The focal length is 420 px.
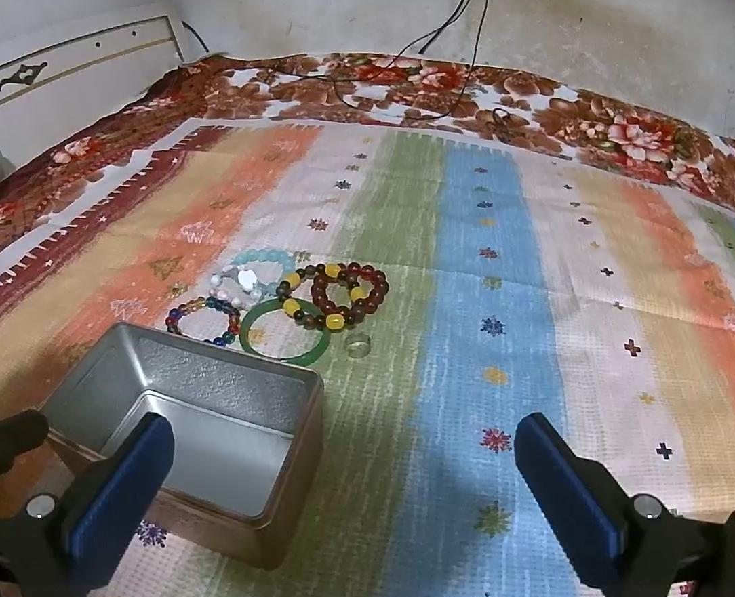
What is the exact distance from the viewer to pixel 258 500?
0.22m

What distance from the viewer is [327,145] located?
2.155 ft

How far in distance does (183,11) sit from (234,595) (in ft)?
4.87

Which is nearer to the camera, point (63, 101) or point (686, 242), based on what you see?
point (686, 242)

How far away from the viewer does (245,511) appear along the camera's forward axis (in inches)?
8.42

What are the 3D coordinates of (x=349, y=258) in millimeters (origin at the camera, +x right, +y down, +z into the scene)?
(-18, -40, 418)

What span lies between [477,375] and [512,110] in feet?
2.55

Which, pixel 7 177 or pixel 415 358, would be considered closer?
pixel 415 358

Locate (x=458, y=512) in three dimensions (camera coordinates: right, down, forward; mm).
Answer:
(55, 125, 218)

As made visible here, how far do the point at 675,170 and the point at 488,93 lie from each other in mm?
488

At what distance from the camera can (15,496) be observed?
0.18 metres

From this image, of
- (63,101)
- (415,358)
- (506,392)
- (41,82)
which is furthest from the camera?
(63,101)

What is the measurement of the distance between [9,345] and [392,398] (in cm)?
35.1

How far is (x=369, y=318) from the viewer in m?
0.35

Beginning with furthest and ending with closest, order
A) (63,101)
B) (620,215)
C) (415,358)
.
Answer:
(63,101) > (620,215) > (415,358)

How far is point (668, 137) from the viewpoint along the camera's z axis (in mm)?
747

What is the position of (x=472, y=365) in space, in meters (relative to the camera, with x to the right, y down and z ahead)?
(0.082, 0.052, 0.314)

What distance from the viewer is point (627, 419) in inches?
10.64

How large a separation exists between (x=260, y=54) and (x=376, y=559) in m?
1.30

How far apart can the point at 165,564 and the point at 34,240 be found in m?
0.47

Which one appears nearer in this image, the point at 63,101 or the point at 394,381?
the point at 394,381

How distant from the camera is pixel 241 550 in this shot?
0.17 m

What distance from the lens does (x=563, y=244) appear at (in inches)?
17.97
